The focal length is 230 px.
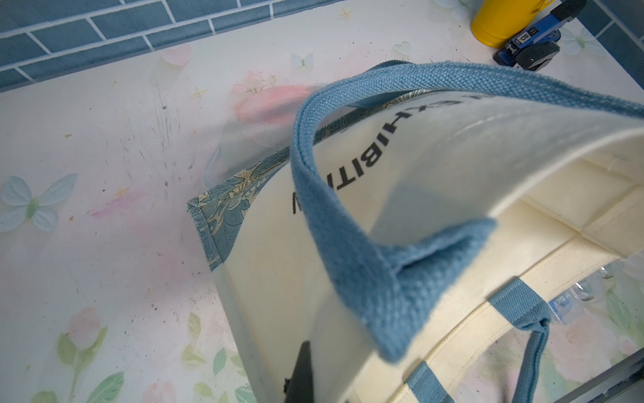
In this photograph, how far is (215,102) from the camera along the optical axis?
0.390 m

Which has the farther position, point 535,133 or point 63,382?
point 63,382

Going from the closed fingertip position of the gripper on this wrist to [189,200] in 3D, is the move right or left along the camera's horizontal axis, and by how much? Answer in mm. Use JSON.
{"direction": "left", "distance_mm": 171}

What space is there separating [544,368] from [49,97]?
84.4cm

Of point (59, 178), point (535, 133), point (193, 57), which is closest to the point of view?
point (535, 133)

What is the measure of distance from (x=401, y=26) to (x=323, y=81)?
21.3 cm

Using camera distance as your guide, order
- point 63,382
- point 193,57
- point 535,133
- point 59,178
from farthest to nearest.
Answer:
point 193,57 > point 59,178 > point 63,382 > point 535,133

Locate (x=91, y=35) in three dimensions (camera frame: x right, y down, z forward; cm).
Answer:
(-38.9, -29.2, 39.2)

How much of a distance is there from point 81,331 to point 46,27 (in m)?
0.449

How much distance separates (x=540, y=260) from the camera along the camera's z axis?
20.3 centimetres

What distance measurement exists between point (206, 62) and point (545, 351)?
0.676 m

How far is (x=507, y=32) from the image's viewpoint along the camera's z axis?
41.0cm

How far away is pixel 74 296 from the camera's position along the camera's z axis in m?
0.293

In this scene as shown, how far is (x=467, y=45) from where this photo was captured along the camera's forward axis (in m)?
0.450

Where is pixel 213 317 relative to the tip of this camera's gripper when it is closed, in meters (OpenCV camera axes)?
(-0.132, 0.076, 0.198)

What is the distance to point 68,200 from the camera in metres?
0.329

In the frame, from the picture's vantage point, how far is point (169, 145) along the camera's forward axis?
36.2cm

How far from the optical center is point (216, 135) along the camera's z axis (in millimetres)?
370

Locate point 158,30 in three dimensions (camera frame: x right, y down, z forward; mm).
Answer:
(-293, -321, 421)

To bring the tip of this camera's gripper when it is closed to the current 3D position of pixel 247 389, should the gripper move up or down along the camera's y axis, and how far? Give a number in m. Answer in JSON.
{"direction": "down", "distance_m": 0.147}

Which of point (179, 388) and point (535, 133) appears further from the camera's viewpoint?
point (179, 388)

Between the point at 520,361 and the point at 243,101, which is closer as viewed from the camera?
the point at 520,361

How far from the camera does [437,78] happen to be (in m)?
0.155

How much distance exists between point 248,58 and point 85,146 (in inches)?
11.85

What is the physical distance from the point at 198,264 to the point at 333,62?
1.323ft

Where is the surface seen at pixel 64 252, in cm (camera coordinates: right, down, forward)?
(-34.5, 4.9, 30.8)

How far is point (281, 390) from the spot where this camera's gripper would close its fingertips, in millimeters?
44
